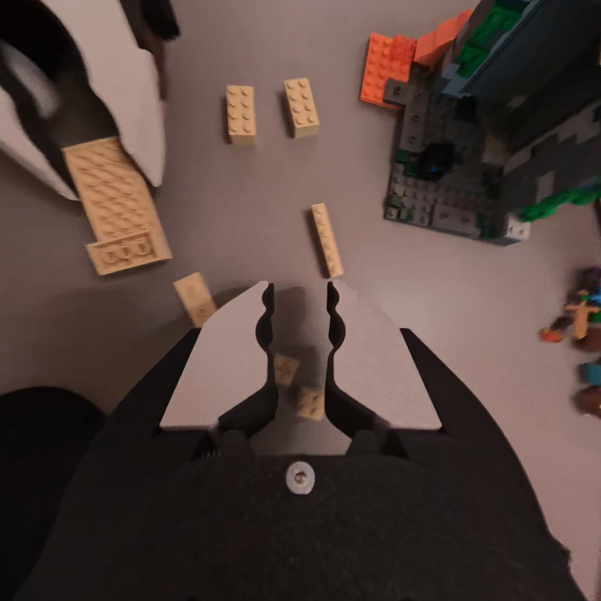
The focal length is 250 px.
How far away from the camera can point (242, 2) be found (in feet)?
0.567

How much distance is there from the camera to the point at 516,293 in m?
0.189

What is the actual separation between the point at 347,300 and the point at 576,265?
8.40 inches

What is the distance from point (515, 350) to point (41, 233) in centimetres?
32.8

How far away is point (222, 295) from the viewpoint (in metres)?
0.165

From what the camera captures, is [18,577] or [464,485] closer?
[464,485]

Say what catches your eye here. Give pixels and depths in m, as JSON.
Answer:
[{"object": "small plate", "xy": [195, 297], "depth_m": 0.159}, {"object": "long thin brick", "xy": [326, 240], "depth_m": 0.164}, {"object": "orange plate", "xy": [387, 71], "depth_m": 0.180}]

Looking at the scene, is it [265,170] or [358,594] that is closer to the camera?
[358,594]

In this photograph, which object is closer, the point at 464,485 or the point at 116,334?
the point at 464,485

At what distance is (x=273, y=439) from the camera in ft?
0.542

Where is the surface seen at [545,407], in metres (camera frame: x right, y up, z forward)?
(0.183, -0.080, 0.189)

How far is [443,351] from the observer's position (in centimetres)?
18.1

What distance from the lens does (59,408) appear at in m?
0.140

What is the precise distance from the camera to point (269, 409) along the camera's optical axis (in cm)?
7.8

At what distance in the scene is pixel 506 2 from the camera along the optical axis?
5.04 inches

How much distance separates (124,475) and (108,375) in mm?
130

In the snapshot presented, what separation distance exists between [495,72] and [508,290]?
5.71 inches

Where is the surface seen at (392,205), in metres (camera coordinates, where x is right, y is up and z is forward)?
(0.064, 0.066, 0.175)
